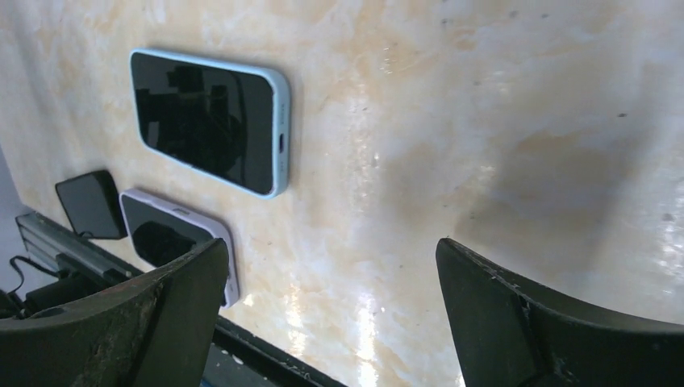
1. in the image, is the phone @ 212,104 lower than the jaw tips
no
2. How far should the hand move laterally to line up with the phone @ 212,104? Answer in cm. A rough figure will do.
left by 8 cm
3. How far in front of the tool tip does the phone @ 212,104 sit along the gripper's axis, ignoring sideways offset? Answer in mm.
about 102 mm
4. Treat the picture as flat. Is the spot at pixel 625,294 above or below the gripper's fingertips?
below
